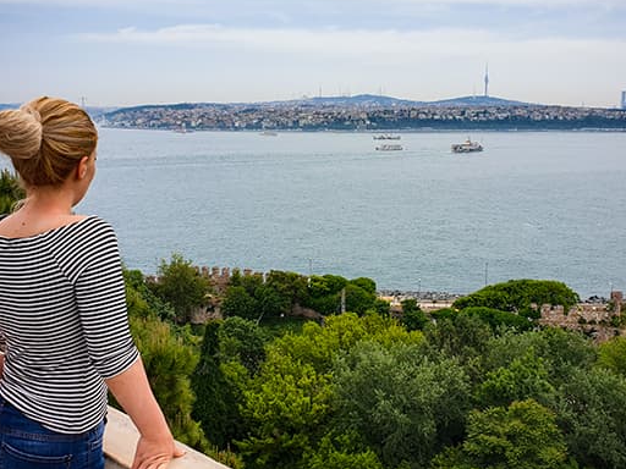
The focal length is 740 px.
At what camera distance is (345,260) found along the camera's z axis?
56497mm

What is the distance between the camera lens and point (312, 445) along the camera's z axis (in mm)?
15213

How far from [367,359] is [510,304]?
20838mm

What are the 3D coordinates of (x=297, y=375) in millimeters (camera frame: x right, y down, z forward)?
(-342, 3213, 16738)

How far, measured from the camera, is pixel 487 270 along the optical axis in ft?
174

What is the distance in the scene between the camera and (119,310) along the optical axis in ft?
4.64

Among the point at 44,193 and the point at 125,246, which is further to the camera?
the point at 125,246

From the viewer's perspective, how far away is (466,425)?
48.4ft

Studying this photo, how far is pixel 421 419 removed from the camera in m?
14.4

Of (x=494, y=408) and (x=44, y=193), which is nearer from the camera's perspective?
(x=44, y=193)

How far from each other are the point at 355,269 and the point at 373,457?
134 ft

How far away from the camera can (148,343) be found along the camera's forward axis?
16.9 ft

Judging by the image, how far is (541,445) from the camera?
13115mm

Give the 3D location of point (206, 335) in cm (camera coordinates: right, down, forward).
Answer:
(-251, 238, 1743)

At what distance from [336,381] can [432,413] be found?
89.7 inches

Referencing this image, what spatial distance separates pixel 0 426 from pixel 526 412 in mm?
13112

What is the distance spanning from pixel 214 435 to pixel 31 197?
49.2ft

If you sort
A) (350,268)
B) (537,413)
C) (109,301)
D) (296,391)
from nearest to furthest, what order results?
1. (109,301)
2. (537,413)
3. (296,391)
4. (350,268)

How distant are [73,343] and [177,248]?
5913 cm

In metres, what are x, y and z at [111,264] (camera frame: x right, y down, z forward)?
(-0.38, 0.06, 1.40)

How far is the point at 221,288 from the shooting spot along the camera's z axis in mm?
36159

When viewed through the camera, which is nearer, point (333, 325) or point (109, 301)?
point (109, 301)

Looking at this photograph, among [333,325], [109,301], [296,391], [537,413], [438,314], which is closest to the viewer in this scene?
[109,301]
